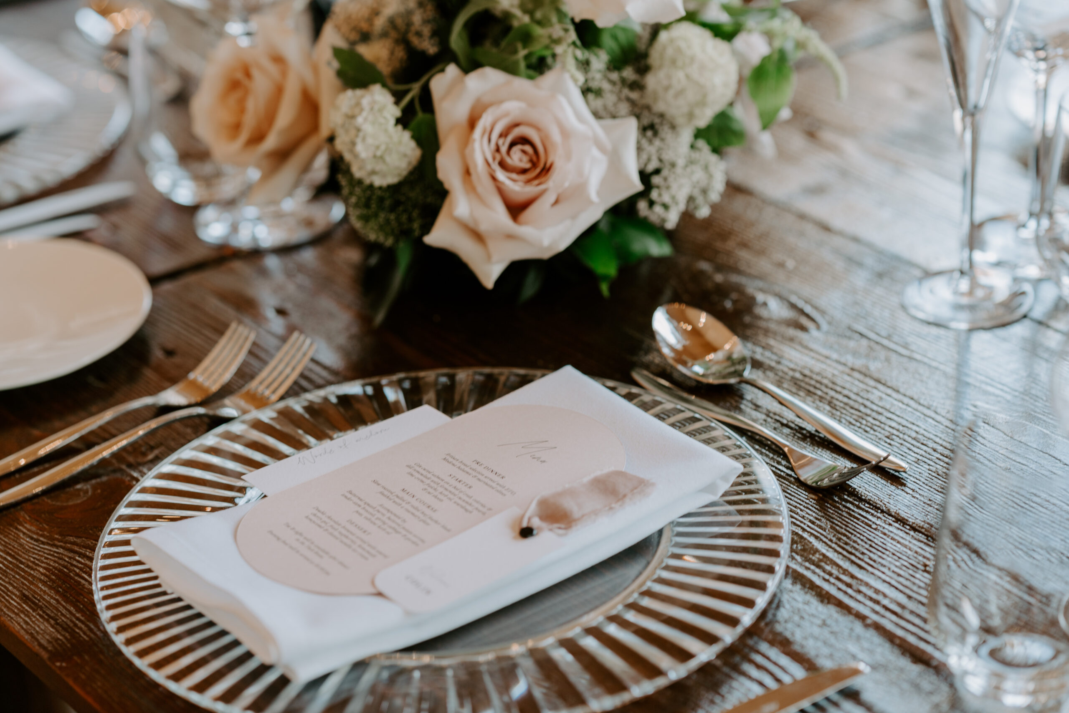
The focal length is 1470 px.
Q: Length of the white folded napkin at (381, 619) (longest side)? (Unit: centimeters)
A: 20.1 cm
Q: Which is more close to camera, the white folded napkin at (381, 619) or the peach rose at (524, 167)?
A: The white folded napkin
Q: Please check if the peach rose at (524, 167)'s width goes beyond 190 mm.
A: No
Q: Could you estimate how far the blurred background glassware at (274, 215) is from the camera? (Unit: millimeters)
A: 848 mm
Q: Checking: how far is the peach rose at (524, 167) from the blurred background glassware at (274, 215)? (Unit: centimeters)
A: 22.6 cm
